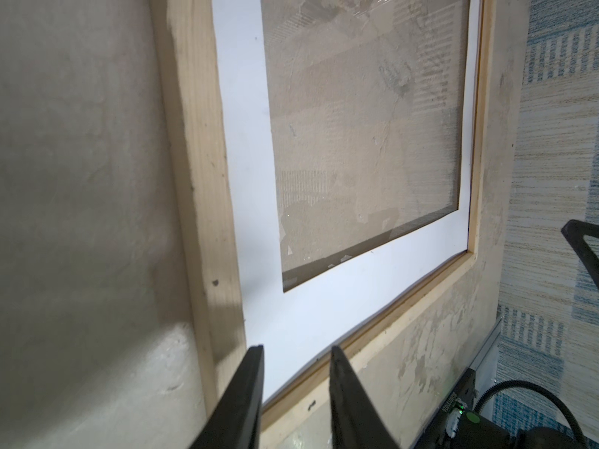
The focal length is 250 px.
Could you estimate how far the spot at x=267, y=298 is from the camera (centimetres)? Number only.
13.2
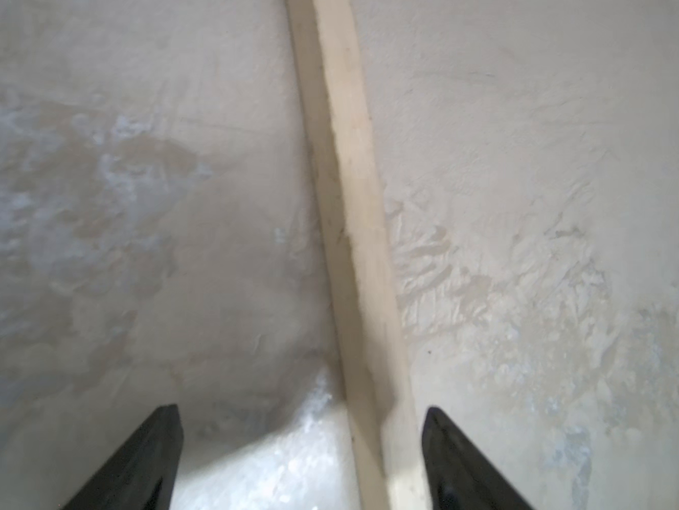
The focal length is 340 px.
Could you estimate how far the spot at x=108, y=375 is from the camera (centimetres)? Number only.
9.5
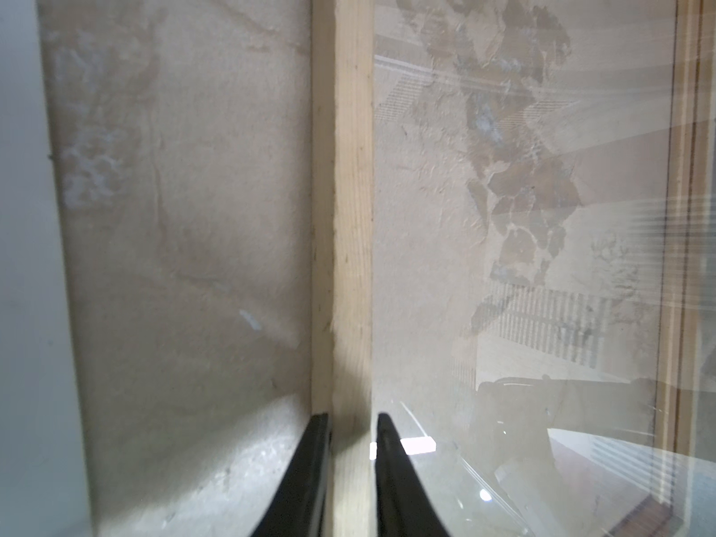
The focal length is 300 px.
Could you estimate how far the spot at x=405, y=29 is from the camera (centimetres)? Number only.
12.4
